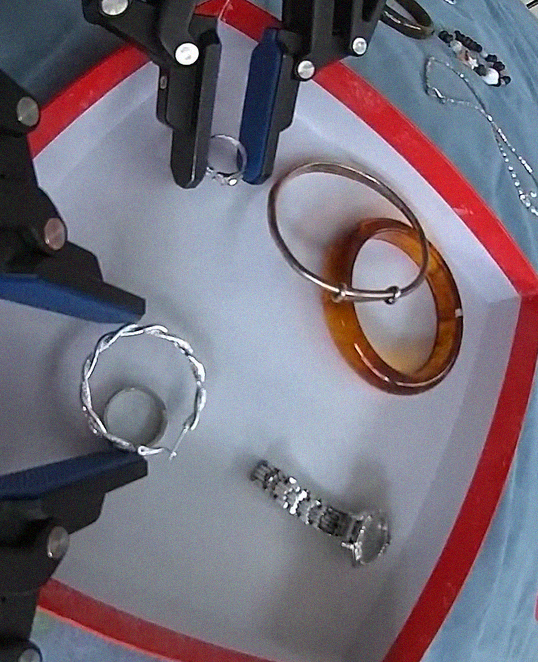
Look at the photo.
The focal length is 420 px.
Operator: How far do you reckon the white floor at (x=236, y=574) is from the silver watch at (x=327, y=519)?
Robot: 39 mm
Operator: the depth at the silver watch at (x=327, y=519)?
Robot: 142 mm
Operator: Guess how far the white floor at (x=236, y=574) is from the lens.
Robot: 126 mm
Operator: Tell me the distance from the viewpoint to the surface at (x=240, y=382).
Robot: 140 mm
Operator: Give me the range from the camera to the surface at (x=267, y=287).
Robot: 150 mm
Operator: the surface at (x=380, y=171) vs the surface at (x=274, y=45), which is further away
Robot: The surface at (x=380, y=171)
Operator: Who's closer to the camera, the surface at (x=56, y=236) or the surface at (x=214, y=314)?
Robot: The surface at (x=56, y=236)
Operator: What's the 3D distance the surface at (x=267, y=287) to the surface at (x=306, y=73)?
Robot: 81 mm
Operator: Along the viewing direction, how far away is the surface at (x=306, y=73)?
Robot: 128 mm
